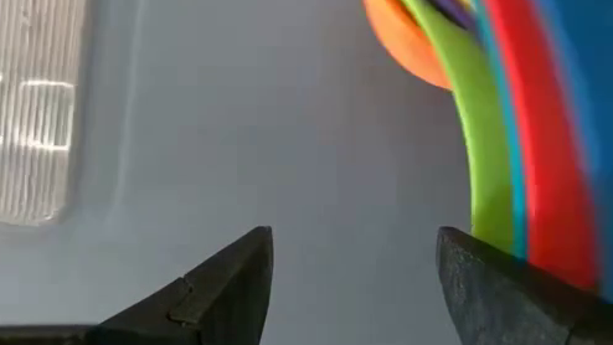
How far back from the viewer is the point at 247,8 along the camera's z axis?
14.5 cm

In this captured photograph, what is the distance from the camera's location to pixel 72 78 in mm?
153

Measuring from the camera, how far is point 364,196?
0.466 ft

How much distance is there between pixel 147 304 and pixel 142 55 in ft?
0.37

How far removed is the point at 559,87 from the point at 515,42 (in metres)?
0.01

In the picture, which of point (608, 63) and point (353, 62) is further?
point (353, 62)

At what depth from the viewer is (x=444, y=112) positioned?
0.451ft

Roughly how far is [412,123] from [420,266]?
0.05 m

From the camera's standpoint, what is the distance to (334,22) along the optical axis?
0.14 meters

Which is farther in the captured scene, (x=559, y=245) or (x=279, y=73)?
(x=279, y=73)

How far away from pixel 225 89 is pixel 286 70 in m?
0.02

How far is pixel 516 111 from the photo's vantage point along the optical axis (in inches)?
2.96

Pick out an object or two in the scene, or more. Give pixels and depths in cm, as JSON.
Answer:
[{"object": "fanned handles", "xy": [493, 159], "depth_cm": 8.6}]

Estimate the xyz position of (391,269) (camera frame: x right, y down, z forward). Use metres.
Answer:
(0.030, 0.035, 0.142)

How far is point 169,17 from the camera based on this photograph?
0.15m

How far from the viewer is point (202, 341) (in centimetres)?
6.1

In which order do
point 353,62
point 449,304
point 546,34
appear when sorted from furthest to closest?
point 353,62
point 449,304
point 546,34

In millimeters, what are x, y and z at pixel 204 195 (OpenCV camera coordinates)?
(-38, 9, 150)
